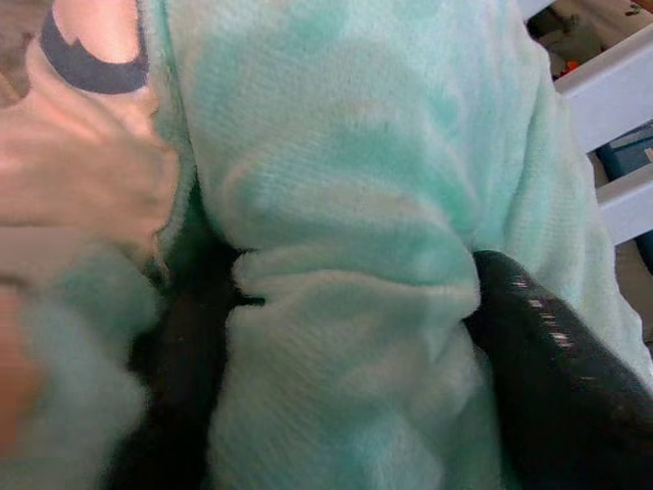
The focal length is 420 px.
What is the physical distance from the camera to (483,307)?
0.251 ft

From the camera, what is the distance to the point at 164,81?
0.069 metres

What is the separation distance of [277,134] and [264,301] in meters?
0.025

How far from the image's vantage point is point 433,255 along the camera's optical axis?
6.4cm

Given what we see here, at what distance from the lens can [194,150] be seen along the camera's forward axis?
7.1 centimetres

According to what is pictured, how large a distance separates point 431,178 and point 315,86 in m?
0.023

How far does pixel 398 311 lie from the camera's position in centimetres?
6.0

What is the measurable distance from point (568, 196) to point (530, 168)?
0.047 ft

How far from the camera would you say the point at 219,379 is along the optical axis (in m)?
0.061

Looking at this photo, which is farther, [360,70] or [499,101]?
[499,101]

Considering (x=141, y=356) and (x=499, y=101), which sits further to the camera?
(x=499, y=101)

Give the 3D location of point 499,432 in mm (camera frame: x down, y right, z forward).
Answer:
(31, 28, 69)

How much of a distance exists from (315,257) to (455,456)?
0.037m

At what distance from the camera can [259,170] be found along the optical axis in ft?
0.203

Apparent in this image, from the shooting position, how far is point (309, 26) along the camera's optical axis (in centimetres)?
6.0

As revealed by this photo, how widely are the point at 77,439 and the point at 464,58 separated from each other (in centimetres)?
9.0

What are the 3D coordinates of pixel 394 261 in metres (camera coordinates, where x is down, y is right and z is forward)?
(0.002, 0.009, 0.061)

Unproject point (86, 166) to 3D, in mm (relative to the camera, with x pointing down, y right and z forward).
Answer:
(-15, -47, 77)

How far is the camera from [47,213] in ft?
0.244

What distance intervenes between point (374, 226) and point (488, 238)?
4.8cm
